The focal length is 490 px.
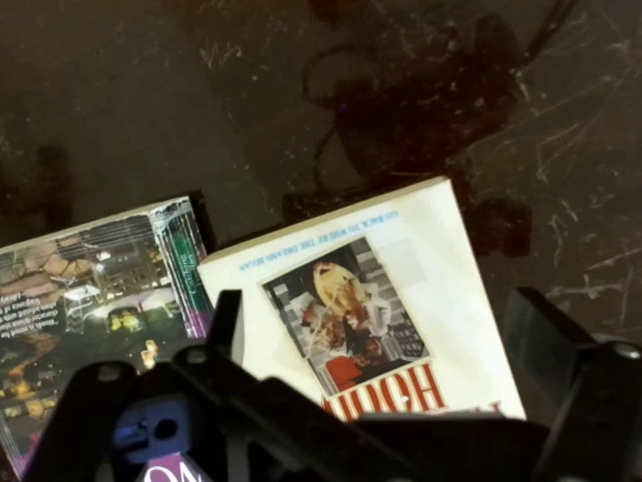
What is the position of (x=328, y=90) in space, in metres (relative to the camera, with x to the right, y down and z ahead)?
(0.003, -0.061, 0.199)

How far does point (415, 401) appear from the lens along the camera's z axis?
20.6 centimetres

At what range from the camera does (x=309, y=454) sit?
79 millimetres

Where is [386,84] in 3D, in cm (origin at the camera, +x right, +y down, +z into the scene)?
(2.5, -6.2, 19.5)

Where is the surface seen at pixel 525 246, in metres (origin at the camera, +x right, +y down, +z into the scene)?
(0.082, 0.002, 0.204)

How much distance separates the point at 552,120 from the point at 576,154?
0.053ft

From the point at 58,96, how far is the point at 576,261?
0.232m

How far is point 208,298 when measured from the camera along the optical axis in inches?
8.14

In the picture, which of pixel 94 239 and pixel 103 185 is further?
pixel 103 185

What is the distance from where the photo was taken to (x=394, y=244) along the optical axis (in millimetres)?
197

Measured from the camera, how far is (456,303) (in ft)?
0.657

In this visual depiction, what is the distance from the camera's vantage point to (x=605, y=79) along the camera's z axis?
0.186 m

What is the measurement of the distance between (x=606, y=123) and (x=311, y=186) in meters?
0.112

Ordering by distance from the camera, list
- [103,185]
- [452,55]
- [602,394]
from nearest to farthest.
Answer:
1. [602,394]
2. [452,55]
3. [103,185]

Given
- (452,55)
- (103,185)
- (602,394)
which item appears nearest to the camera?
(602,394)

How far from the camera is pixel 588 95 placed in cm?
18.7

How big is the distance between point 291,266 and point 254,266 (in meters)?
0.015

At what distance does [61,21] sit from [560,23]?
7.86 inches

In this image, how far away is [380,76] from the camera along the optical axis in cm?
19.5

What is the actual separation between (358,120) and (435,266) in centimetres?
6.6

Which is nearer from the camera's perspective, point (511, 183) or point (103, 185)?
point (511, 183)

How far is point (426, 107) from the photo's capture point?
0.641 feet

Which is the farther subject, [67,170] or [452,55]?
[67,170]
